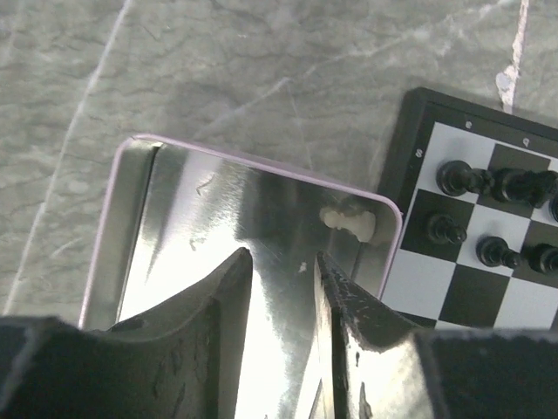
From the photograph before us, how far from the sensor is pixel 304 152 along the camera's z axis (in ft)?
0.63

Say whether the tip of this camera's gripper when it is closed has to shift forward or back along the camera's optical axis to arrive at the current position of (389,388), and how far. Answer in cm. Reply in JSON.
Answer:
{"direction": "back", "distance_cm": 10.4}

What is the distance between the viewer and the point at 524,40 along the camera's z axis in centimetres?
18.8

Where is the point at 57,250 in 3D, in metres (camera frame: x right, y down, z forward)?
(-0.113, 0.021, 0.198)

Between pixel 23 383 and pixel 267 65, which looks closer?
pixel 23 383

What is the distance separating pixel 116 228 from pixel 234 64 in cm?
9.6

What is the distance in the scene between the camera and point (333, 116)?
7.53 inches

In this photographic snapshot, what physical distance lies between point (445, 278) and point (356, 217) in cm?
5.5

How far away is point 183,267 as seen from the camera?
0.651 feet

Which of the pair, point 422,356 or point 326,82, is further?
point 326,82

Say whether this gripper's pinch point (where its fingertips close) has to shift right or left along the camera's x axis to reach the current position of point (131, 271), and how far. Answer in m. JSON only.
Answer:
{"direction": "left", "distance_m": 0.078}

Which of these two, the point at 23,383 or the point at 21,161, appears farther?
the point at 21,161

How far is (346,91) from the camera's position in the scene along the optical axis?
19.0cm

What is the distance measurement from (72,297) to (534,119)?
262 mm

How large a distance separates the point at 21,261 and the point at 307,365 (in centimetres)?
15.8

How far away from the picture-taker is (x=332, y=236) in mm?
193

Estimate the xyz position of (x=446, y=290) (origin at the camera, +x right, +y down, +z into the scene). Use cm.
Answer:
(8.6, 4.1, 18.8)

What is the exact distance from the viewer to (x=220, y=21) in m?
0.18

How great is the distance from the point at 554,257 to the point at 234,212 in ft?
0.53

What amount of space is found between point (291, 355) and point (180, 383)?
0.15 metres

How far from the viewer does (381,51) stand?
7.37 inches

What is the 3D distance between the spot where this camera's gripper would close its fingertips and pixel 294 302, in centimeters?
5.8

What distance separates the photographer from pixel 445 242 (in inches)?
7.10

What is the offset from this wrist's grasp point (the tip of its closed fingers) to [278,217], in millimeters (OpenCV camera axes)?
(-2, -14, 43)

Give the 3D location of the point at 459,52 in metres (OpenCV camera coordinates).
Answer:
(0.093, -0.080, 0.188)
